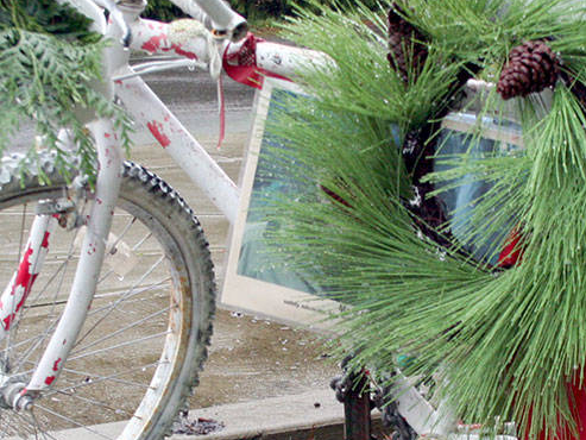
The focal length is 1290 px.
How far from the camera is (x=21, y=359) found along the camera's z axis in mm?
2822

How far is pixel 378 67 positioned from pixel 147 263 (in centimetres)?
160

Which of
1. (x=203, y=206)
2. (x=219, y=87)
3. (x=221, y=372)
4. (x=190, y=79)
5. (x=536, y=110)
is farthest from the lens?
(x=190, y=79)

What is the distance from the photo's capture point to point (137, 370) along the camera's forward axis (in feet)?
12.8

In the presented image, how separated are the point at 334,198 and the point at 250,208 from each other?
0.84 feet

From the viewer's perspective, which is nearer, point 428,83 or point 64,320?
point 428,83

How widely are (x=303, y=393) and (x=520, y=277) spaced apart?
1.79 metres

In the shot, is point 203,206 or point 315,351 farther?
point 203,206

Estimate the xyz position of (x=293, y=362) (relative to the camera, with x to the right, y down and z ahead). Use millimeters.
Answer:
(0, 457, 4125)

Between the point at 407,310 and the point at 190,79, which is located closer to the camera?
the point at 407,310

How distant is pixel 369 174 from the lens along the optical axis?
2225 mm

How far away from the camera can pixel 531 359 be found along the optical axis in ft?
6.71

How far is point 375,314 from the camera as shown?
2214 mm

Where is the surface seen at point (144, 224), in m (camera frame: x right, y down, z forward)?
(-0.33, 0.01, 2.92)

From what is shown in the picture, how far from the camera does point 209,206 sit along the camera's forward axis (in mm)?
6116

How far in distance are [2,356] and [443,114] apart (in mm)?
1131

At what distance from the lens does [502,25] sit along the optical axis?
6.87ft

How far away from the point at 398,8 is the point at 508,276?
494 mm

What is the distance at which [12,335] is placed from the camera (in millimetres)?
2763

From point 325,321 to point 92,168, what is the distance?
0.51 meters

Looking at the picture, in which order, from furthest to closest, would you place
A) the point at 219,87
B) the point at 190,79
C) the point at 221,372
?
the point at 190,79
the point at 221,372
the point at 219,87

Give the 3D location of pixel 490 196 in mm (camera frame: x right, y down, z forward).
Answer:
(319, -38, 2068)

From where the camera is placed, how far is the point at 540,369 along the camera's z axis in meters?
2.08
